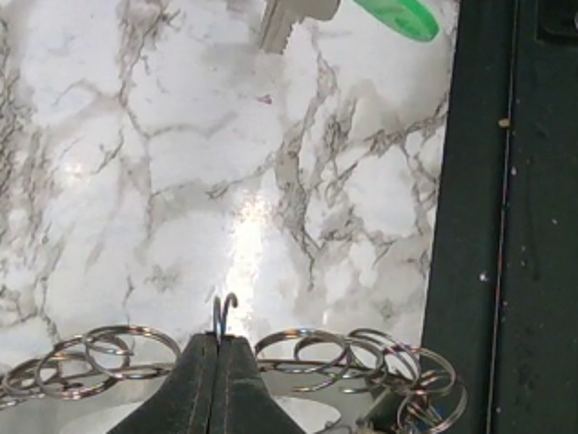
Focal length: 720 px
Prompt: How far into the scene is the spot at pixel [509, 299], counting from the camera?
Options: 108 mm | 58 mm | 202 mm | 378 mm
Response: 378 mm

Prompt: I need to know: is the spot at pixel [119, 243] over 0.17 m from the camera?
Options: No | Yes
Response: Yes

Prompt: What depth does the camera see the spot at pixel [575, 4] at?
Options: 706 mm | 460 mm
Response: 460 mm

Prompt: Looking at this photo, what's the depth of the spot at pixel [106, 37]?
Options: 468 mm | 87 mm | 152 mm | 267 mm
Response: 468 mm

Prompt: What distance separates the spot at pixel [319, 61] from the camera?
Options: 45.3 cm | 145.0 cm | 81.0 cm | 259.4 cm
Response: 45.3 cm

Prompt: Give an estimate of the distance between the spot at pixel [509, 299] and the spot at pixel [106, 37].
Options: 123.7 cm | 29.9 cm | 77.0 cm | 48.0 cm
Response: 29.9 cm

